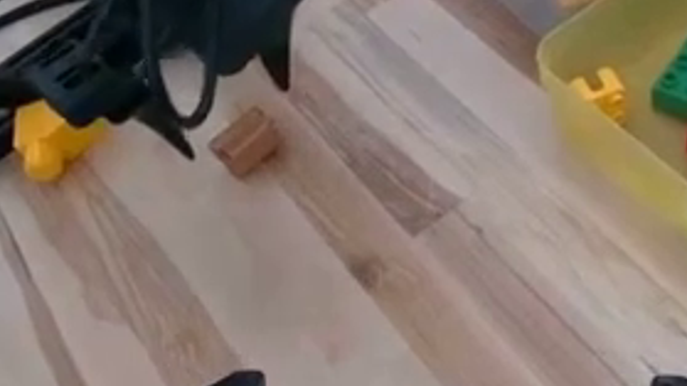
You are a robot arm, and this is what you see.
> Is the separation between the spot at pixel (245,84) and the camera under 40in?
yes
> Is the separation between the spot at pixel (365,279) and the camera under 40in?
yes
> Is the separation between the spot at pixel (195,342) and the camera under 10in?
no
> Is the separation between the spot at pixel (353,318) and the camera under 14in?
no
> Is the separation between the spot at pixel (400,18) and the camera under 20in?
no
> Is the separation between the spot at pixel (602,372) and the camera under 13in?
no
